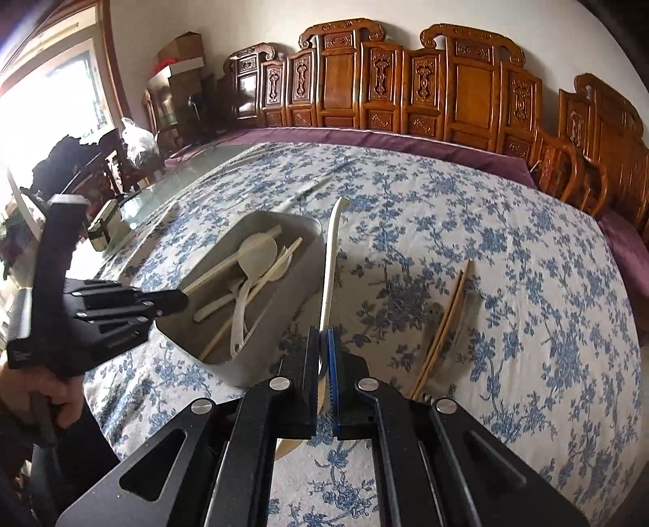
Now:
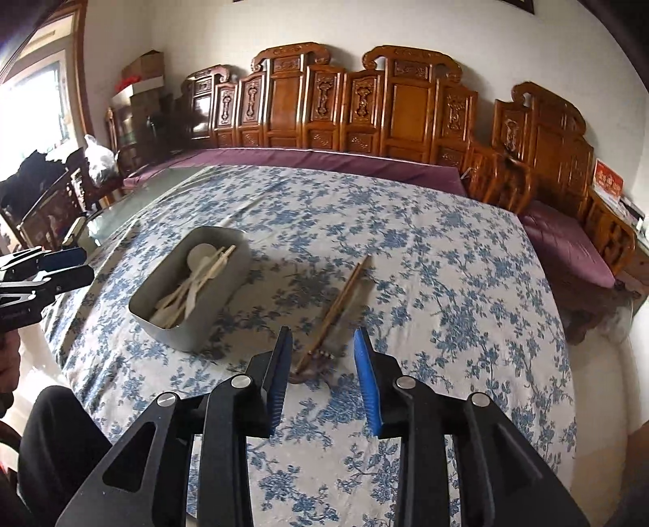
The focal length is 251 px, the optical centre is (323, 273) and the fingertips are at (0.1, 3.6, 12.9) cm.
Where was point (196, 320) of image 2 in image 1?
[252, 343]
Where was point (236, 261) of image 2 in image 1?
[305, 259]
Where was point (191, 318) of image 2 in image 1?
[247, 344]
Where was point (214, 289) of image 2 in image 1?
[279, 298]
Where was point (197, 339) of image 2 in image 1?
[253, 369]
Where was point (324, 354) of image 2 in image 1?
[429, 400]
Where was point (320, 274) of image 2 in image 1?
[417, 282]
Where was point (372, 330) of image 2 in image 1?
[483, 364]
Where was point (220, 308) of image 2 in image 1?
[285, 324]
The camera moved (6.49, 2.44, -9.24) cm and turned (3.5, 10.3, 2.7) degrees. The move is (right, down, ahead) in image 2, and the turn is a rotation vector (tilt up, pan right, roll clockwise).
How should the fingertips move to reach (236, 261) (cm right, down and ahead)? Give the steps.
In image 1: (305, 259)
Lens distortion: too large to triangulate
Depth ≈ 35.6 cm
Right of the camera ≈ -12.8 cm
Down from the camera ≈ -1.8 cm
Offset = (right, down, depth) − fingertips = (-12.8, -1.8, 35.6) − (0.1, 3.6, 12.9) = (-12.9, -5.4, 22.7) cm
Between the fingers? no
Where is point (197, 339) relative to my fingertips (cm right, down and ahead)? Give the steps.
In image 1: (253, 369)
Lens distortion: noticeable, but triangulation still works here
With the camera's turn undone = (253, 369) rotated by (-3.5, -10.3, -2.7) degrees = (204, 399)
Disparity in y = 399 − 339 = 60 px
Pixels from centre = 399 − 273 = 126 px
Depth = (focal length × move down − pixels from centre × move ahead) ÷ disparity = (251 × 2.44 − 126 × (-9.24)) ÷ 60 = (612.44 − (-1164.24)) ÷ 60 = 1776.68 ÷ 60 = 29.6 cm
Right of the camera ≈ -16.8 cm
Down from the camera ≈ 8.8 cm
Offset = (right, down, depth) − fingertips = (-16.8, 8.8, 29.6) − (0.1, 3.6, 12.9) = (-16.9, 5.2, 16.7) cm
Between the fingers? no
